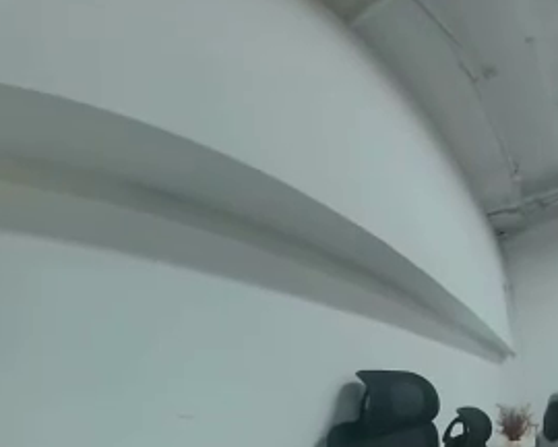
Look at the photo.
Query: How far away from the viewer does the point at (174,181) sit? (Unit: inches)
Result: 23.6 in
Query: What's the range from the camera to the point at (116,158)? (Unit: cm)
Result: 50.7 cm
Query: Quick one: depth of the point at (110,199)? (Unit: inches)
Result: 20.8 in
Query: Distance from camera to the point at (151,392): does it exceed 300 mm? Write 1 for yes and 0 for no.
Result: 1
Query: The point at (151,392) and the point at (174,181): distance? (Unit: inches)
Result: 15.6 in
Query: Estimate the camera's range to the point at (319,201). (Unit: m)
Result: 0.728 m
